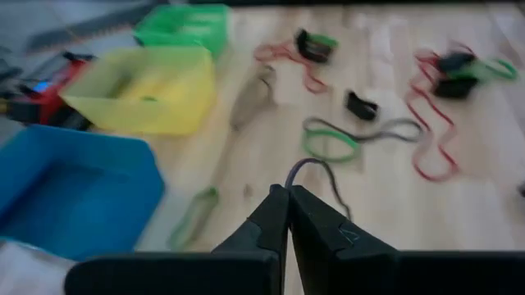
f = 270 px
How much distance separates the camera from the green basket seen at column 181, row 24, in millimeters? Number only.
549
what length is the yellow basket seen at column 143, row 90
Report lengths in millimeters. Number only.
209
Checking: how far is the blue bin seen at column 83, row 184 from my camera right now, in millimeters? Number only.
337
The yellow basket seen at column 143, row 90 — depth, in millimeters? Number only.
452
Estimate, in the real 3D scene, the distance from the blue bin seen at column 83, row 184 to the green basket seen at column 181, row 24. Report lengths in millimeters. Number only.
376
